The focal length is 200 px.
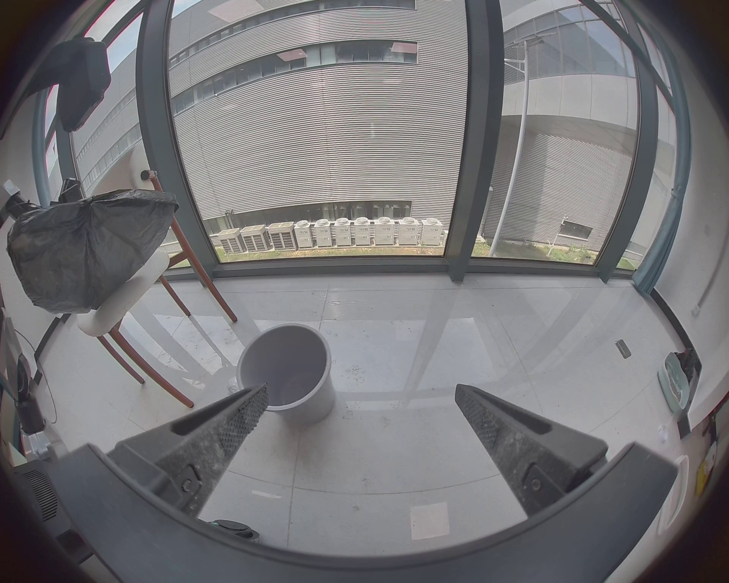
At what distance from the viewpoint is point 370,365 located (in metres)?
0.588

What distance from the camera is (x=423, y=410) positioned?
482mm

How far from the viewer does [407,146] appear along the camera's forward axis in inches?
27.91

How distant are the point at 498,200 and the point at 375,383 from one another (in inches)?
38.44

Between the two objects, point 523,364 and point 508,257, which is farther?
point 508,257

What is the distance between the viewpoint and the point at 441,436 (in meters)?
0.422

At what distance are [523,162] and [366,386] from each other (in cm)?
121.0

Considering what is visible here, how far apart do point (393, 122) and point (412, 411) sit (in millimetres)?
1035

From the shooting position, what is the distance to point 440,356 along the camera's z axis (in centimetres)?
59.1

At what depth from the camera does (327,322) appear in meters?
0.734

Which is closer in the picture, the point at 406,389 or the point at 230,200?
the point at 406,389

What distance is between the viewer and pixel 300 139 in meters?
0.697

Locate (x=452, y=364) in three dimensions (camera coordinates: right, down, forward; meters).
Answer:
(0.277, 0.226, 0.571)

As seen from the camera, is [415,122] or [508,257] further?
[508,257]

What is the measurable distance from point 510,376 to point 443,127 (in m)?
0.969

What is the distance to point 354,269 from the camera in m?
0.933

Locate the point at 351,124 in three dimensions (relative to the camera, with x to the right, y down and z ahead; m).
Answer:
(-0.052, -0.681, 0.655)

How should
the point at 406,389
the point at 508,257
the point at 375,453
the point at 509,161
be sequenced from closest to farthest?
the point at 375,453, the point at 406,389, the point at 509,161, the point at 508,257

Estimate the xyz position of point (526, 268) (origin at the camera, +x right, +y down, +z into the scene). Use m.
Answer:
(0.896, -0.133, 0.901)

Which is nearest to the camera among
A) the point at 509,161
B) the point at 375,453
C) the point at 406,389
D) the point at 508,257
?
the point at 375,453

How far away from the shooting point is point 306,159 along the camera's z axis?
75.0cm

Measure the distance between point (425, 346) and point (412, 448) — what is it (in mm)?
312

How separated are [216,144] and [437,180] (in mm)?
1063
